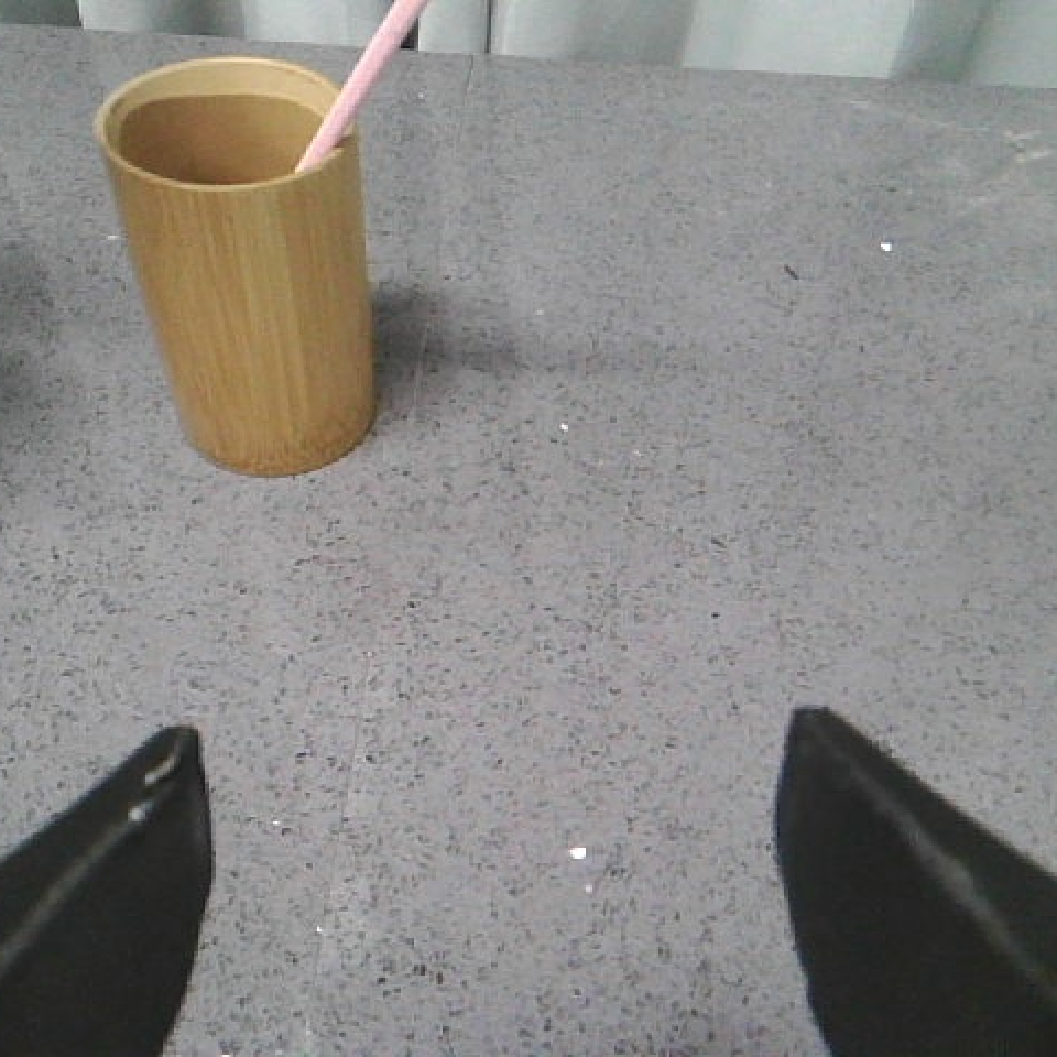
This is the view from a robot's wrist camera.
The width across the tan wooden cup seen at column 245, row 274 works out to 8 cm.
The longest side of the tan wooden cup seen at column 245, row 274 is approximately 15 cm.
The distance separating the pale pink chopstick seen at column 362, row 75 and the tan wooden cup seen at column 245, row 274 is roughly 7 cm.
